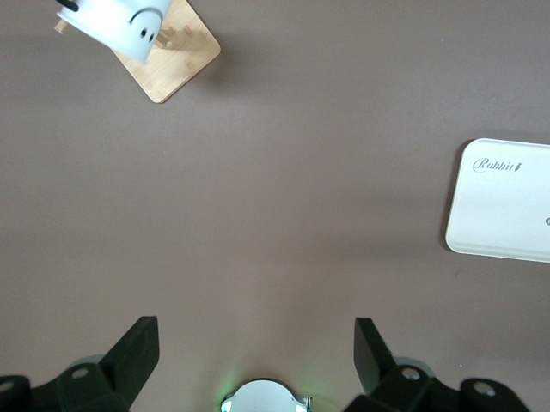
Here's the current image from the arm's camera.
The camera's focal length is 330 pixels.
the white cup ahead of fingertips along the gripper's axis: 19.1 centimeters
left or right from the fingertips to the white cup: Left
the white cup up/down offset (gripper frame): Up: 23.3 centimeters
